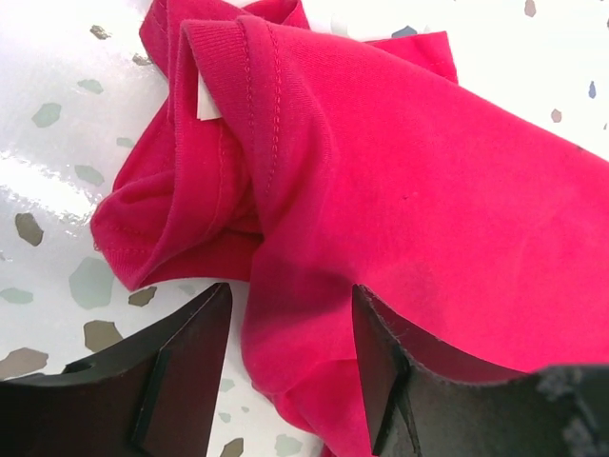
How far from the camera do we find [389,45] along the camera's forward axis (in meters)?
0.169

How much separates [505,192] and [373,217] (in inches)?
3.23

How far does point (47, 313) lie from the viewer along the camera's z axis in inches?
6.20

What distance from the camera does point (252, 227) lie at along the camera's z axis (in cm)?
15.4

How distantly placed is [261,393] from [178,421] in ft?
0.406

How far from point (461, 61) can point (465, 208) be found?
8.2 centimetres

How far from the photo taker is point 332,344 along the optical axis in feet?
0.600

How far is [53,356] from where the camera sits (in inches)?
6.39

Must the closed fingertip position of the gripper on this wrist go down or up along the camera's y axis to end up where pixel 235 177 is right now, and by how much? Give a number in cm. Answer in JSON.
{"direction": "up", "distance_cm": 4.4}

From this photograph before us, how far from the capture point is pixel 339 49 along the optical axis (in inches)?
5.15

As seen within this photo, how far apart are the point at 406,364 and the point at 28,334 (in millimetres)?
164

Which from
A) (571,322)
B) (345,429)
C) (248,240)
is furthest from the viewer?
(571,322)

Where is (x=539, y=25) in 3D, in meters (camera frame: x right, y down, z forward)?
(0.128, -0.116, 0.206)

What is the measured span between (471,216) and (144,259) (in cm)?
14.7

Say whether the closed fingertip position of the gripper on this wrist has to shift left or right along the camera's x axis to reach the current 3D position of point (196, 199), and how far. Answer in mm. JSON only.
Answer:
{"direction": "left", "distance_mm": 31}

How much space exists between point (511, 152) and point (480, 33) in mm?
66

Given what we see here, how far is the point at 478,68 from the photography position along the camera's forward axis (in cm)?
19.9

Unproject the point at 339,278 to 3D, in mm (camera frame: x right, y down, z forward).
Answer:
(12, 20, 158)

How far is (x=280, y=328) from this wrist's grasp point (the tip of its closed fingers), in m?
0.025

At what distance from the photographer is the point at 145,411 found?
69mm

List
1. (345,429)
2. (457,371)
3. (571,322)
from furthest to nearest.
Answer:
(571,322), (345,429), (457,371)

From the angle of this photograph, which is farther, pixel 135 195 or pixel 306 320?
pixel 306 320

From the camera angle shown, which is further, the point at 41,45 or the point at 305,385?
the point at 305,385

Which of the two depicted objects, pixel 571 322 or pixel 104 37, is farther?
pixel 571 322

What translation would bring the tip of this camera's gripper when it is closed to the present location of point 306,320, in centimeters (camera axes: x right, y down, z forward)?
(0.6, 1.6, 1.9)

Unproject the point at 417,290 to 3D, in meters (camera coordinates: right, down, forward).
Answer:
(0.051, 0.028, 0.177)

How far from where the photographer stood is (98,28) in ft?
0.459
